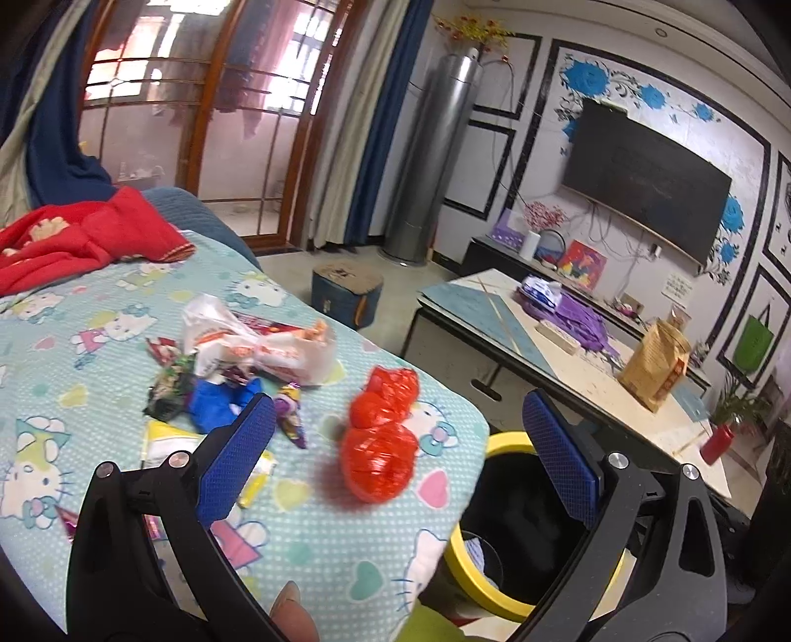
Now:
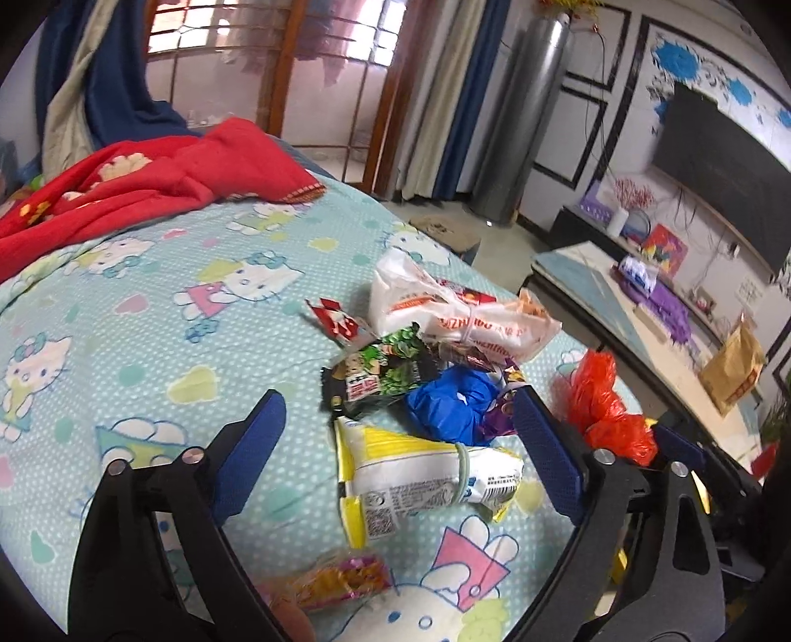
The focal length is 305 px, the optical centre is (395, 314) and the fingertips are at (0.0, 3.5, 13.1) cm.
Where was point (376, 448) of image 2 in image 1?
[153, 434]
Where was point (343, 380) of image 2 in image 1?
[155, 392]
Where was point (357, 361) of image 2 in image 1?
[164, 378]
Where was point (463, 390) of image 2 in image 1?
[238, 402]
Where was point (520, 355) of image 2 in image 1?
[306, 375]
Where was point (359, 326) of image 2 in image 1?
[175, 355]
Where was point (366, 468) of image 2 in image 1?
[148, 448]
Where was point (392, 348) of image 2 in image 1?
[182, 368]
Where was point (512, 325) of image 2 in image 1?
[291, 349]
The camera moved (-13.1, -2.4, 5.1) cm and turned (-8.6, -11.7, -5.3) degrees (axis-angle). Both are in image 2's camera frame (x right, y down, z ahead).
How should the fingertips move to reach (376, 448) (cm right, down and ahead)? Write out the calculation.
In image 1: (153, 434)
Lens distortion: too large to triangulate
Estimated depth ≈ 14.4 cm
Right of the camera ≈ -0.9 cm
Down from the camera ≈ 6.8 cm
Offset = (right, down, depth) - fingertips = (-0.9, 6.8, 14.4) - (0.0, 3.5, 13.1) = (-0.9, 3.3, 1.3) cm
If I closed now, would that point be between the fingertips? no
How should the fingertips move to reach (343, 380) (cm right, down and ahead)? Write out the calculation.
In image 1: (155, 392)
Lens distortion: too large to triangulate
Estimated depth ≈ 18.5 cm
Right of the camera = (x - centre x) × depth / focal length = (343 - 395) × 18.5 / 305 = -3.2 cm
Down from the camera = (y - centre y) × depth / focal length = (380 - 314) × 18.5 / 305 = 4.0 cm
Offset = (right, down, depth) - fingertips = (-3.2, 4.0, 18.5) - (0.0, 3.5, 13.1) = (-3.2, 0.5, 5.4) cm
If I closed now, would that point be between the fingertips? no
